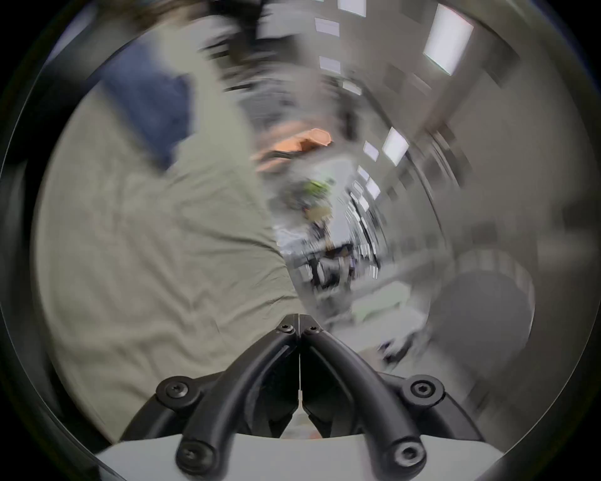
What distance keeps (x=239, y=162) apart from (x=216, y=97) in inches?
19.52

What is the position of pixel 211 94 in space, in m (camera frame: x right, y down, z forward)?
(-0.530, -0.863, 0.726)

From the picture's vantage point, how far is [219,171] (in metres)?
0.709

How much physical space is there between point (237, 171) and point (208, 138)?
0.307m

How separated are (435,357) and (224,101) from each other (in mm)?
2353

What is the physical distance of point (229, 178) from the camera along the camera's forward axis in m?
0.799

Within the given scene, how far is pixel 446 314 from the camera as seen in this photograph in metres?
0.869

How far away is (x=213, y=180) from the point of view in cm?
63.4

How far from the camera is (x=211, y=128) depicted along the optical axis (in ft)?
2.229

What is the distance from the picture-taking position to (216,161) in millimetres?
693

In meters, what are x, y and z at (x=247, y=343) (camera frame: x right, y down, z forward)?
(-0.176, 0.338, 0.507)

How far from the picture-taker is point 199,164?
1.786ft

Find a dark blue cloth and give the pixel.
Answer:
[145,104]

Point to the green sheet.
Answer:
(145, 243)

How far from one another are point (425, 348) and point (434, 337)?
108mm

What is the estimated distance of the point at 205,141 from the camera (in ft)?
2.009
